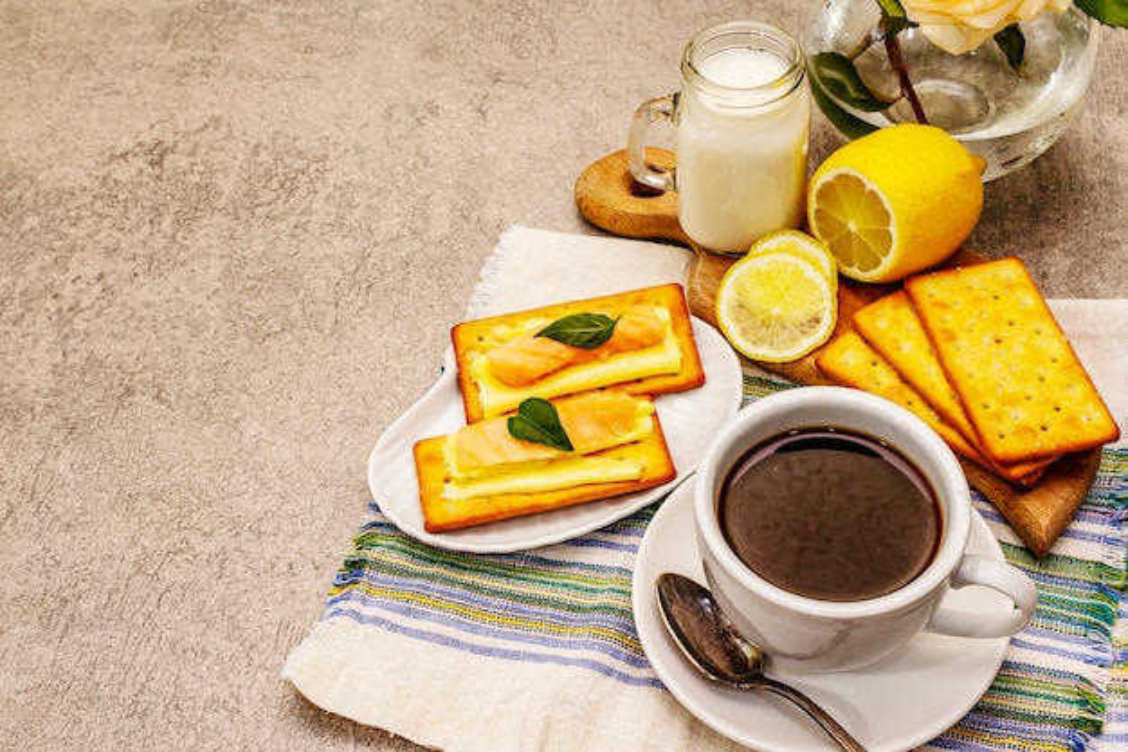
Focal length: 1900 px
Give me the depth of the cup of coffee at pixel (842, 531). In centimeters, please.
64.0 cm
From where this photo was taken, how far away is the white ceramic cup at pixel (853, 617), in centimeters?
61.3 cm
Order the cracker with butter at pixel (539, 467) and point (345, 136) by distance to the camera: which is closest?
the cracker with butter at pixel (539, 467)
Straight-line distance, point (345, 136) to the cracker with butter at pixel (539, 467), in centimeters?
25.8 cm
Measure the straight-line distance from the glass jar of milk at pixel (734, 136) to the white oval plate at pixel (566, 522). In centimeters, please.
17.5 cm
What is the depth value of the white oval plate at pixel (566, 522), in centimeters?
73.4 cm
